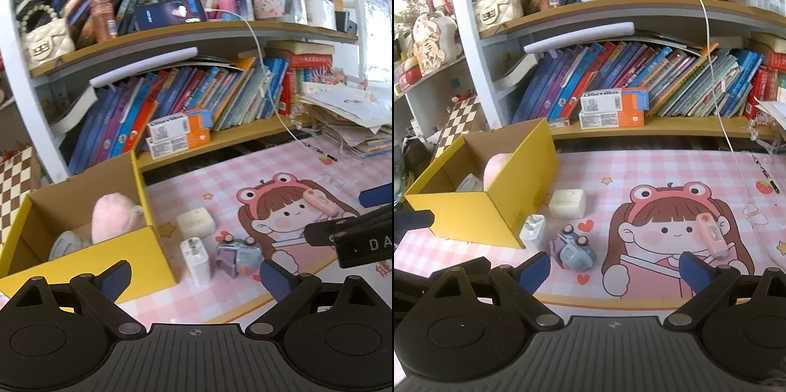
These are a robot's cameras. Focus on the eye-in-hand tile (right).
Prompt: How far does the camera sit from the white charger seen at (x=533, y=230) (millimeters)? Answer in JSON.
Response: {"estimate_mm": 280}

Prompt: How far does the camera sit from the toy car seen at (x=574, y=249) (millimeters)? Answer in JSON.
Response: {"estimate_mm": 266}

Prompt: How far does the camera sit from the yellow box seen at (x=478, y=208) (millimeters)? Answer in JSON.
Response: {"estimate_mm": 262}

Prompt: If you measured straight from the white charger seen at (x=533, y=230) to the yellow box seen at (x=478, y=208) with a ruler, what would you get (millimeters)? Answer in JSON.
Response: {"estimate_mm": 83}

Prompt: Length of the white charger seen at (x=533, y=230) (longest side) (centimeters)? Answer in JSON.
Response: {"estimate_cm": 5.1}

